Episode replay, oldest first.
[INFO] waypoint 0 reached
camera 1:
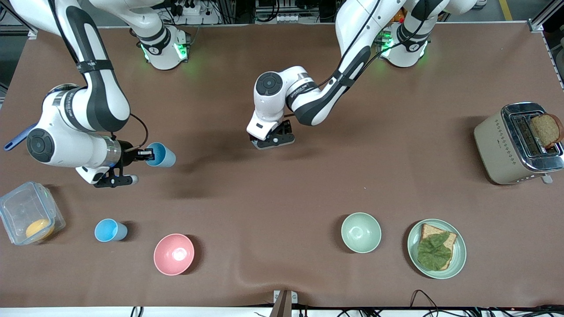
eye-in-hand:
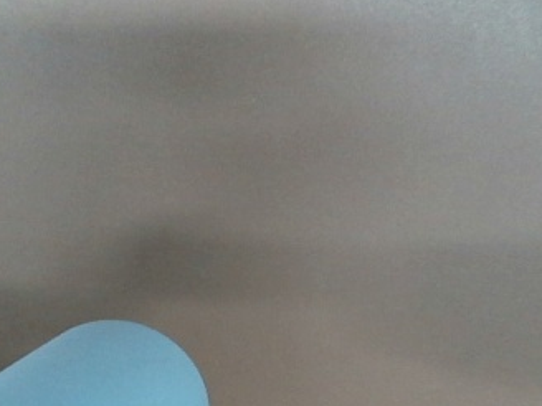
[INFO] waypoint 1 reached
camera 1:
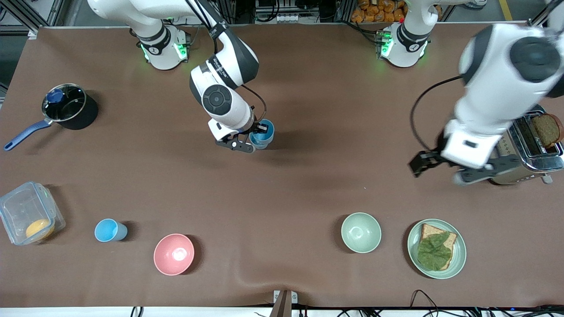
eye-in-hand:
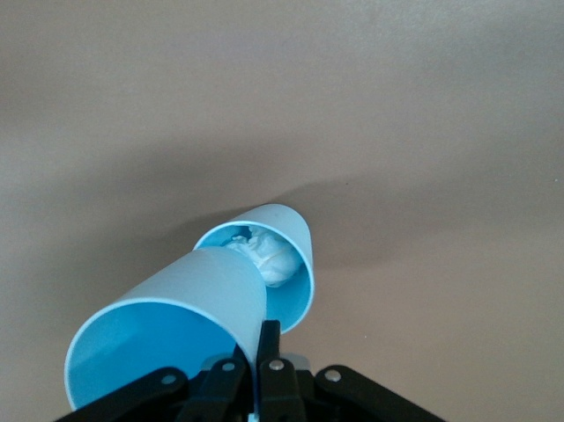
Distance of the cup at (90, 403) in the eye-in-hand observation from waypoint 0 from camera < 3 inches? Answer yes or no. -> No.
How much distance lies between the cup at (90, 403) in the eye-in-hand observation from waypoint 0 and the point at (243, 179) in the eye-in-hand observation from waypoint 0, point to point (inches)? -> The actual distance between the cup at (90, 403) in the eye-in-hand observation from waypoint 0 and the point at (243, 179) in the eye-in-hand observation from waypoint 0 is close to 7.1 inches.
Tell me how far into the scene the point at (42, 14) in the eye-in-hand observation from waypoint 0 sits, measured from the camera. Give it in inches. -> In camera coordinates, the point at (42, 14) in the eye-in-hand observation from waypoint 0 has a depth of 11.7 inches.
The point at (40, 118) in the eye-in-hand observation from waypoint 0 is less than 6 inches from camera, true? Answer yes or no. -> No.
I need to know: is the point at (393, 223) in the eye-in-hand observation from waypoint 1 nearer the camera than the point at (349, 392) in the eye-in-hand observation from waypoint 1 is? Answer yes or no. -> No.
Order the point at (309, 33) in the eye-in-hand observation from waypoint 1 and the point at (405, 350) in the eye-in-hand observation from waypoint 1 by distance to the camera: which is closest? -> For the point at (309, 33) in the eye-in-hand observation from waypoint 1 versus the point at (405, 350) in the eye-in-hand observation from waypoint 1, closer to the camera is the point at (309, 33) in the eye-in-hand observation from waypoint 1.
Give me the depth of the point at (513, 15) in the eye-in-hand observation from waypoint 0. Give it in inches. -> The range from the camera to the point at (513, 15) in the eye-in-hand observation from waypoint 0 is 10.6 inches.
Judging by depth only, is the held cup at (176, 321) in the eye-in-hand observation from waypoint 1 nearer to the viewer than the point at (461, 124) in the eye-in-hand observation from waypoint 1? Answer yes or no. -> Yes.
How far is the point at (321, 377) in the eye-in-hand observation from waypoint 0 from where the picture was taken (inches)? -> The image puts the point at (321, 377) in the eye-in-hand observation from waypoint 0 at a depth of 12.9 inches.
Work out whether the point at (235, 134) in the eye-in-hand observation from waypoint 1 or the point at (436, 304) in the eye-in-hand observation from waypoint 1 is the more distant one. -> Comparing the point at (436, 304) in the eye-in-hand observation from waypoint 1 and the point at (235, 134) in the eye-in-hand observation from waypoint 1, the more distant object is the point at (436, 304) in the eye-in-hand observation from waypoint 1.
